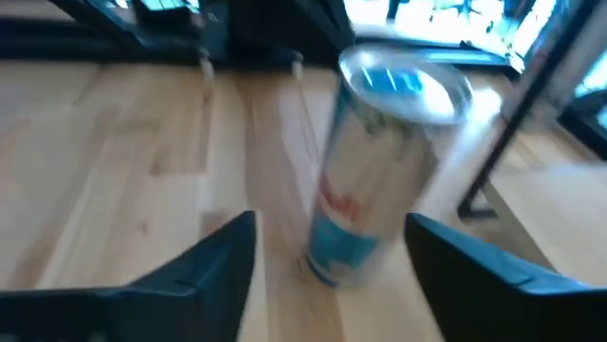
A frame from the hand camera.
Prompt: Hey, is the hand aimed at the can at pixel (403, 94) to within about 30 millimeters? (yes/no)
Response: no

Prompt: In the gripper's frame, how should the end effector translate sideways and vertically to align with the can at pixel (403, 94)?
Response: right by 24 millimeters, up by 42 millimeters

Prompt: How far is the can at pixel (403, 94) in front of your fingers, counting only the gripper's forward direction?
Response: about 21 millimeters

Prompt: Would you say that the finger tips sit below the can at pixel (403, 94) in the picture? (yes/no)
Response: yes

